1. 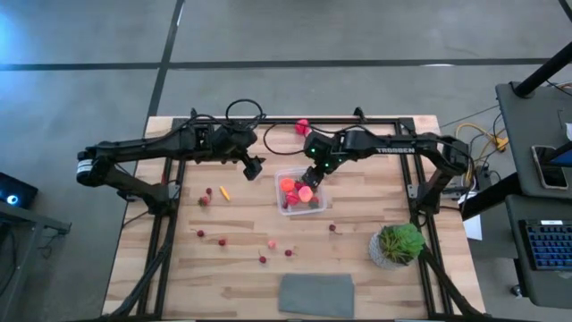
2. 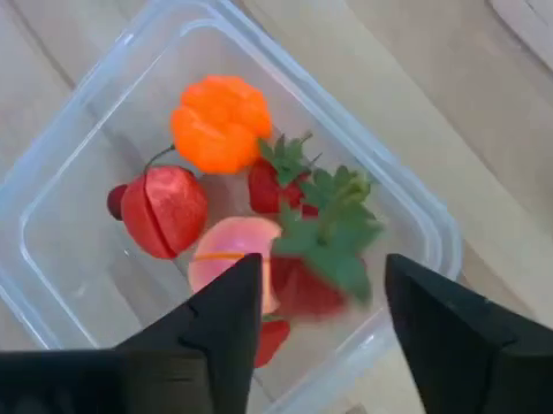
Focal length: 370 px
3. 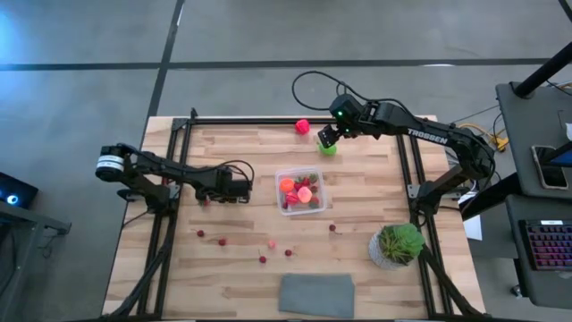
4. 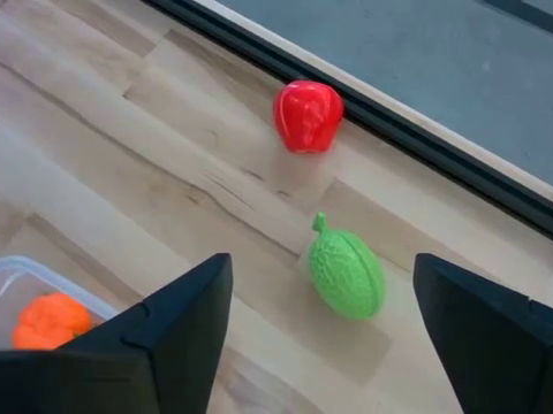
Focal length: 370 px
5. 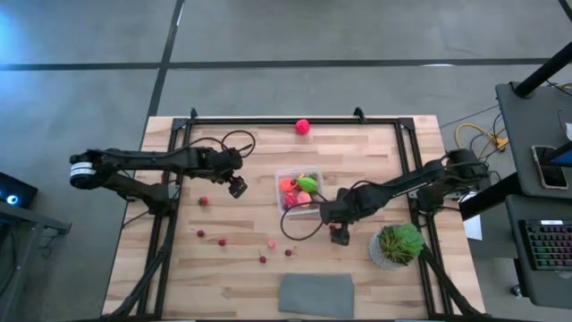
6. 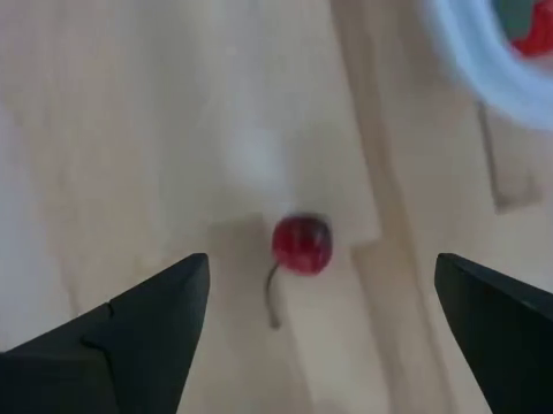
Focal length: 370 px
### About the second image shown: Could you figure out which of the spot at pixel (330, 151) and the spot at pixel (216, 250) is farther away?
the spot at pixel (330, 151)

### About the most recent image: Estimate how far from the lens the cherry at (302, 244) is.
133 mm

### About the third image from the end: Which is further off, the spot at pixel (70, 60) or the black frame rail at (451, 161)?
the spot at pixel (70, 60)

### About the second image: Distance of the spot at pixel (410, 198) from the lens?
143 mm

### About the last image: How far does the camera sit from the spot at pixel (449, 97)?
134 mm

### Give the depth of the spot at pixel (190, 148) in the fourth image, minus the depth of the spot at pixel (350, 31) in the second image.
138 mm

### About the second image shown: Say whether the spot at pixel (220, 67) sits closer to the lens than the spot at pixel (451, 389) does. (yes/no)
no

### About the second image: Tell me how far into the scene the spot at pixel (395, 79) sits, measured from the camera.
204 mm

